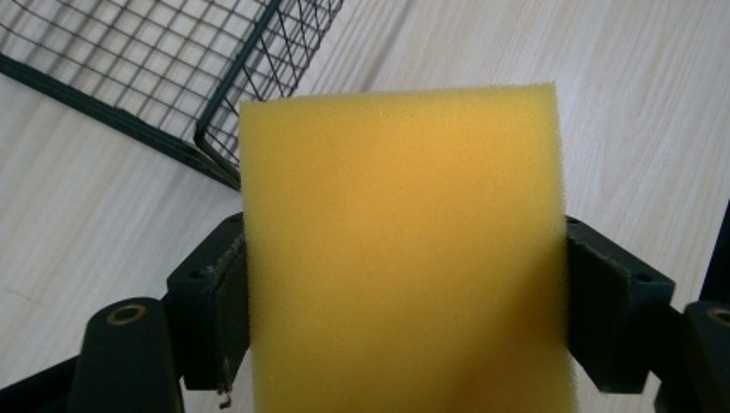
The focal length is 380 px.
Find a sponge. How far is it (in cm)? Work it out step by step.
Location: (403, 190)
Edge pixels: (248, 264), (563, 247)
Apparent size = sqrt((563 - 248)^2 + (264 - 247)^2) = 315 px
True size: about 6.9 cm
Distance = focal length * true size / apparent size = 380 * 6.9 / 315 = 8.3 cm
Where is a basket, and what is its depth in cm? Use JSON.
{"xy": [148, 64], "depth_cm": 20.1}
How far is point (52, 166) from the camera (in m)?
0.192
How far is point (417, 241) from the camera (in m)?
0.079
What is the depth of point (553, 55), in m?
0.220
